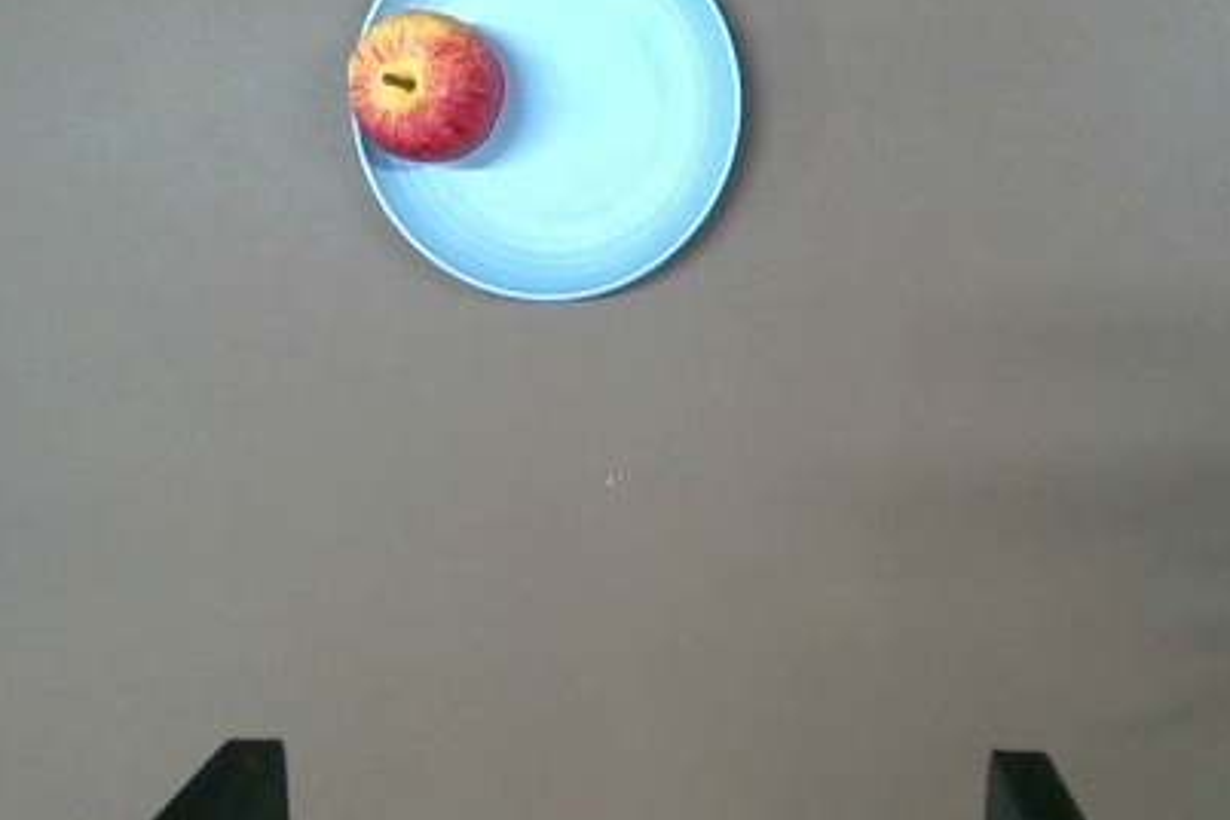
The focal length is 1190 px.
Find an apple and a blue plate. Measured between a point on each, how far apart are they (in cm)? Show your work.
Apple: pixel (429, 90), depth ≈ 56.6 cm
Blue plate: pixel (613, 114), depth ≈ 61.7 cm
Difference across the image ≈ 8.3 cm
Depth difference = 61.7 - 56.6 = 5.1 cm
Distance = √(difference across the image² + depth difference²) = √(8.3² + 5.1²) = 9.7 cm
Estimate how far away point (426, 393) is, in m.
0.653
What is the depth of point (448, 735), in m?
0.684
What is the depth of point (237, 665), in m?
0.684
